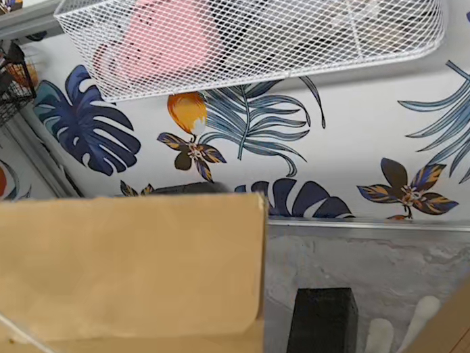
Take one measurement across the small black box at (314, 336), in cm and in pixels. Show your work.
Actual size: about 7.8 cm
Edges: (289, 335), (356, 339)
Size in pixels = sqrt((356 - 289)^2 + (339 - 335)^2) = 67 px
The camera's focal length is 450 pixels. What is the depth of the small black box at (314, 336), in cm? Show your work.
Distance = focal length * actual size / size in pixels = 450 * 7.8 / 67 = 52.4 cm
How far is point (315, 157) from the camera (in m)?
0.686
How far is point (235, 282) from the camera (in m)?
0.168
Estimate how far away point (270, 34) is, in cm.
41.5
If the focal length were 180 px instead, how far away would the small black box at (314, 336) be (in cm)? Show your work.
Distance = focal length * actual size / size in pixels = 180 * 7.8 / 67 = 21.0 cm
